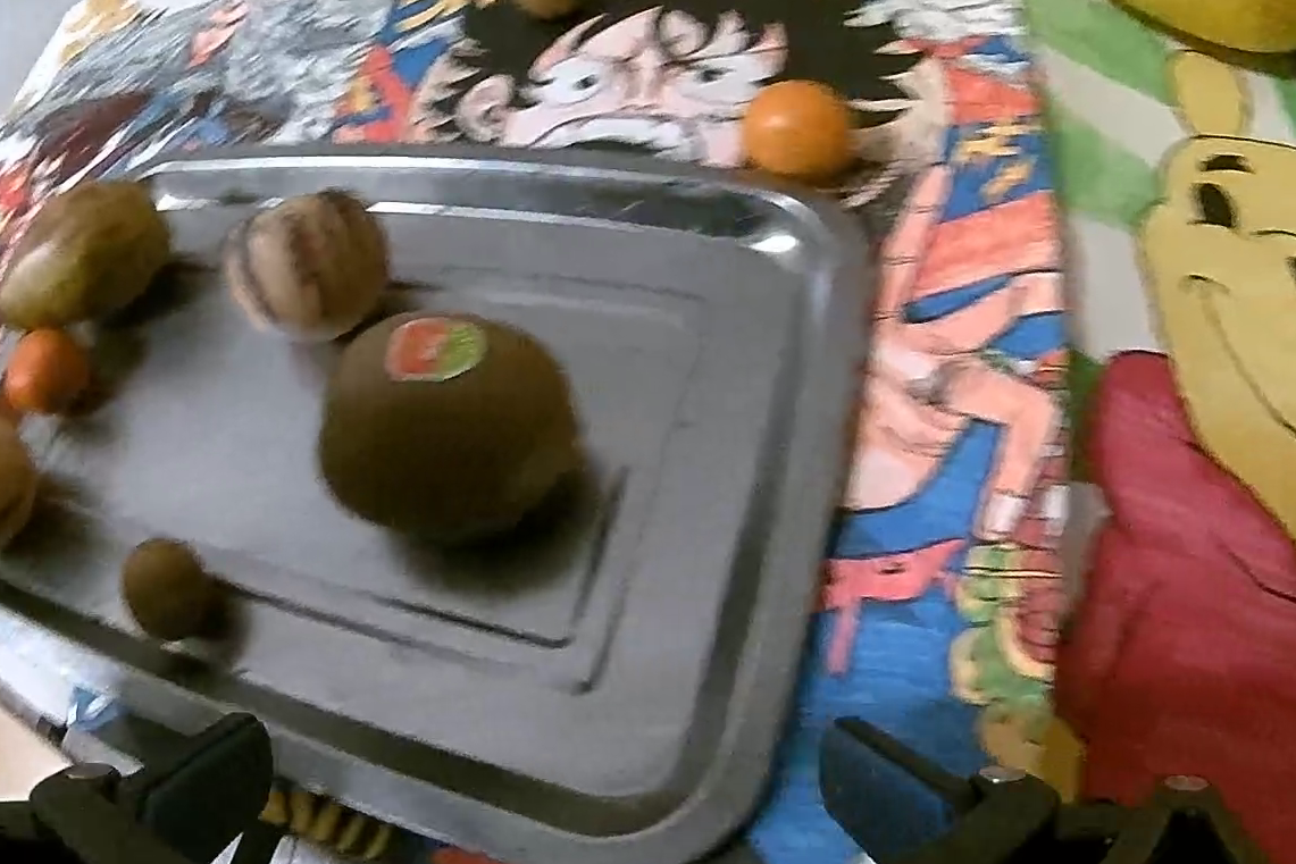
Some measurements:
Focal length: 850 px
Considering only horizontal position, should the small brown fruit at column 168, row 586 be moved right or left to be centred in the frame?
A: left
B: right
B
To head to the tangerine at column 796, row 127, should the small brown fruit at column 168, row 586 move down or up in the image?
A: up
B: down
A
is the tangerine at column 796, row 127 down or up from the stickered kiwi at column 445, row 426 in the frame
A: down
B: up
B
For the steel tray at column 775, row 374 to reach the location of the tangerine at column 796, row 127, what distances along the camera's left/right, up/down and forward/back are needed?
A: right: 1 cm; up: 8 cm; forward: 1 cm
B: right: 1 cm; down: 8 cm; forward: 1 cm
A
Toward the small brown fruit at column 168, row 586, how far does the mango at column 83, row 266 need to go in each camera direction: left/right, up/down, forward/back?
A: right: 6 cm; down: 11 cm; back: 4 cm
B: left: 6 cm; up: 11 cm; back: 4 cm
C: left: 6 cm; down: 11 cm; back: 4 cm
D: right: 6 cm; up: 11 cm; back: 4 cm
A
